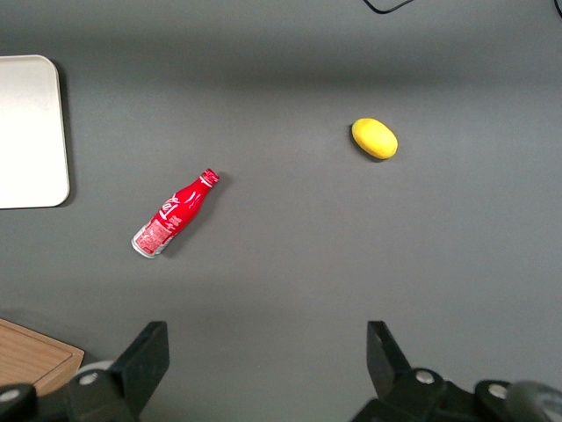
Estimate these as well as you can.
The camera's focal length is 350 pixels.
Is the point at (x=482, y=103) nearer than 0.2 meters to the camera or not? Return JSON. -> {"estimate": false}
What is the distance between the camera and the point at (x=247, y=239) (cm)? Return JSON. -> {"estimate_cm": 60.2}
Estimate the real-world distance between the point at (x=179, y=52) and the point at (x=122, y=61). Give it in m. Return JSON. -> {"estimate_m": 0.094}
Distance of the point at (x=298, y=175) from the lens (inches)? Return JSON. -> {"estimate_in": 23.2}
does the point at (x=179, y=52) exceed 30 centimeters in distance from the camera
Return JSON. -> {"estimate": true}
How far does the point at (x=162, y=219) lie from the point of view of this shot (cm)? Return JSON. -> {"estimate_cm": 55.0}
